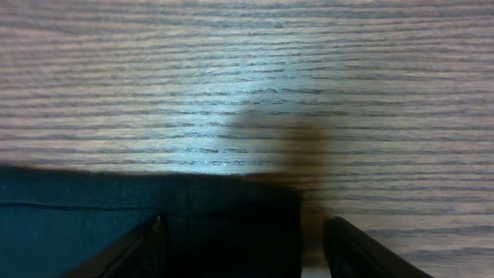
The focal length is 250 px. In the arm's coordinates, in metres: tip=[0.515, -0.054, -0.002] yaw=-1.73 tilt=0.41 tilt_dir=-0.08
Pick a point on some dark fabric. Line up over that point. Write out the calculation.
Dark fabric: pixel (71, 211)
Where the gripper would land: (244, 225)
Gap right in the picture ≈ -0.073 m
Gap up in the picture ≈ 0.003 m
Picture right, in the arm's axes = (cos(yaw), sin(yaw)) = (cos(-1.73), sin(-1.73)) = (-0.159, -0.987)
Picture up, in the arm's axes = (-sin(yaw), cos(yaw)) = (0.987, -0.159)
Move = gap right × picture right + gap up × picture up = -0.073 × (-0.159, -0.987) + 0.003 × (0.987, -0.159) = (0.015, 0.072) m
New position = tip + move = (0.515, -0.054) + (0.015, 0.072) = (0.530, 0.018) m
Length of the move = √(0.015² + 0.072²) = 0.074 m
Already lined up (within 0.02 m)? 0.074 ≥ 0.02, so no
